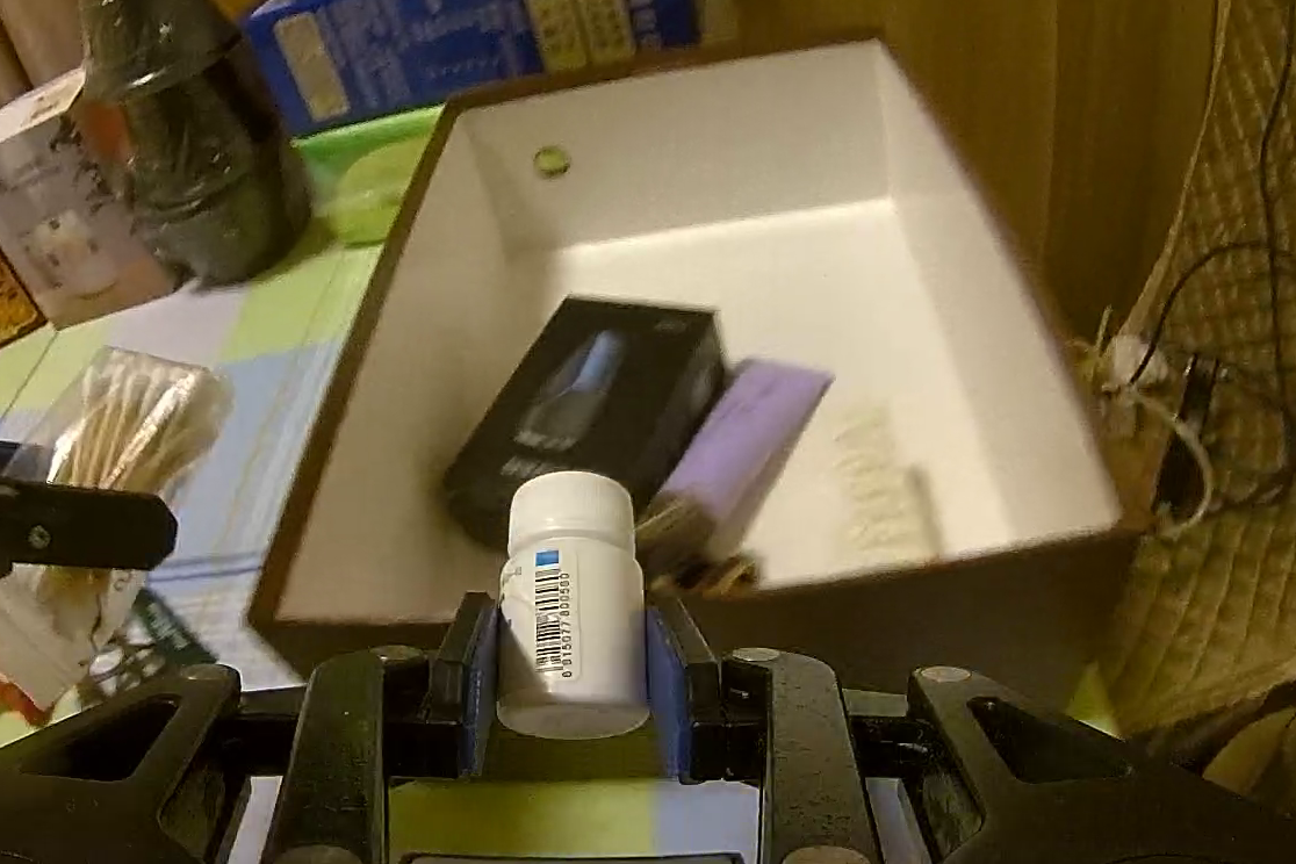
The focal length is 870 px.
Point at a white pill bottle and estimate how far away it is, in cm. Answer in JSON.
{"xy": [574, 594], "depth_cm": 13.4}
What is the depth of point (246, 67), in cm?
54.9
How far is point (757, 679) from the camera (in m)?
0.098
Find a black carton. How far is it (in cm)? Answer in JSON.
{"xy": [597, 408], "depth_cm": 36.2}
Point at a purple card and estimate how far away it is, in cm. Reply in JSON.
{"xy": [748, 431], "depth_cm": 36.6}
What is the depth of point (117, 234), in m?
0.600
